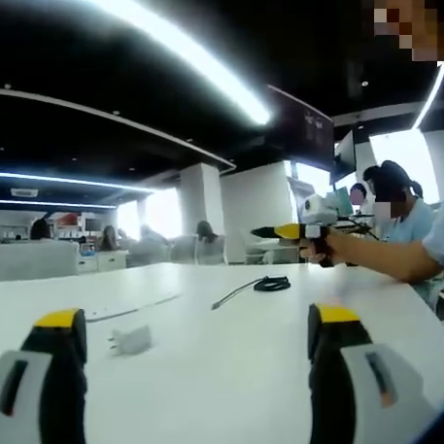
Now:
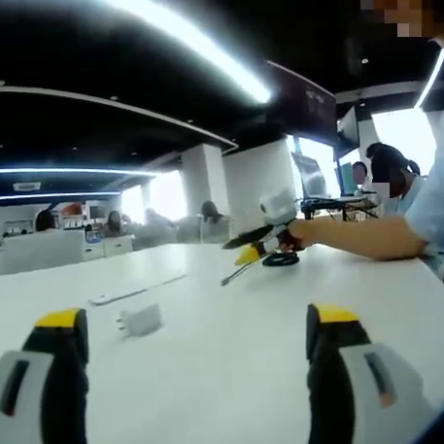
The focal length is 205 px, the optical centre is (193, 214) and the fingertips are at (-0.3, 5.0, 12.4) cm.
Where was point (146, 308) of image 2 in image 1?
[137, 329]
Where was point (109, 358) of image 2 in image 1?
[102, 373]
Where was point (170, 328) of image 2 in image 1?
[162, 347]
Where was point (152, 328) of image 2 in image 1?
[143, 348]
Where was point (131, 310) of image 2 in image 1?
[123, 330]
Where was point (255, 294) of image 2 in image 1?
[247, 317]
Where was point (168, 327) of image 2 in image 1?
[160, 347]
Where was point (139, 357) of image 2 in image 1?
[130, 374]
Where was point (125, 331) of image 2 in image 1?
[117, 350]
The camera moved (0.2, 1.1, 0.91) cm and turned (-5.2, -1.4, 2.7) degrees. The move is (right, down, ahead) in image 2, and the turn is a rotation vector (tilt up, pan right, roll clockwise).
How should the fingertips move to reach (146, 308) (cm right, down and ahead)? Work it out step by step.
In image 1: (137, 329)
Lens distortion: too large to triangulate
Estimated depth ~ 25.1 cm
Right of the camera ~ -6.4 cm
Down from the camera ~ 12.7 cm
From the fingertips = (right, down, depth) - fingertips = (-6.4, 12.7, 25.1) - (-0.3, 5.0, 12.4) = (-6.1, 7.7, 12.7) cm
If I closed now, would that point be between the fingertips? no
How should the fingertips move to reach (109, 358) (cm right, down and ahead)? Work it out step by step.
In image 1: (102, 373)
Lens distortion: too large to triangulate
Estimated depth ~ 17.4 cm
Right of the camera ~ -9.5 cm
Down from the camera ~ 16.3 cm
From the fingertips = (right, down, depth) - fingertips = (-9.5, 16.3, 17.4) - (-0.3, 5.0, 12.4) = (-9.2, 11.3, 5.0) cm
If I closed now, would that point be between the fingertips? no
